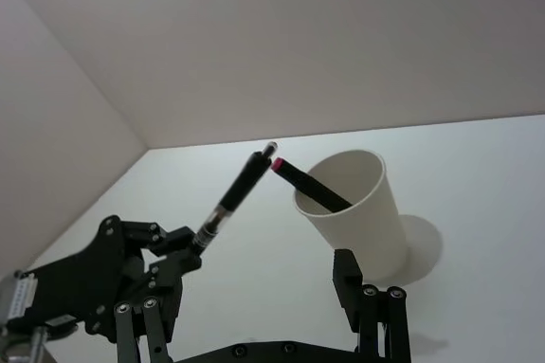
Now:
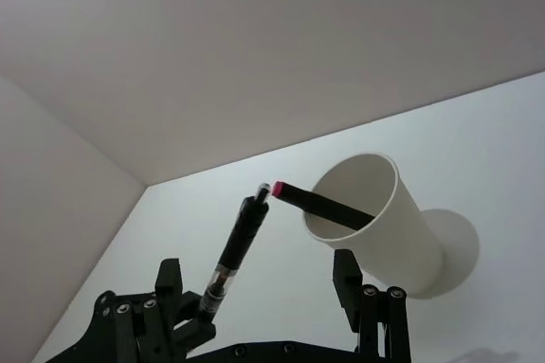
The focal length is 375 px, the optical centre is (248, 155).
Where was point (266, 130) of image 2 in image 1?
[273, 116]
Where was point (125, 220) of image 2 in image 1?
[122, 176]
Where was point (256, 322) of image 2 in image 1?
[231, 284]
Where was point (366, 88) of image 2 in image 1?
[373, 94]
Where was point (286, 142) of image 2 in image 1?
[289, 131]
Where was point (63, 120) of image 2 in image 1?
[81, 70]
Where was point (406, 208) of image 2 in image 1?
[384, 202]
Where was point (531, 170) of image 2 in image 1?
[501, 193]
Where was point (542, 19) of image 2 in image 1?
[541, 62]
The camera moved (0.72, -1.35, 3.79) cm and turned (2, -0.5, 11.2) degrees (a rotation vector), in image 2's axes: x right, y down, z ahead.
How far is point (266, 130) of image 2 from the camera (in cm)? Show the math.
In image 1: (273, 116)
Lens distortion: small
With the camera's turn undone = (273, 116) rotated by (-2, 0.5, -11.2) degrees = (269, 125)
Disparity in y = 125 - 130 = -5 px, too small to triangulate
Estimated depth ~ 64.2 cm
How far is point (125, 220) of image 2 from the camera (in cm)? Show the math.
In image 1: (122, 176)
Lens distortion: small
With the camera's turn undone = (122, 176) rotated by (-2, 0.5, -11.2) degrees = (133, 213)
Disparity in x = 133 - 125 = 8 px, too small to triangulate
Estimated depth ~ 95.0 cm
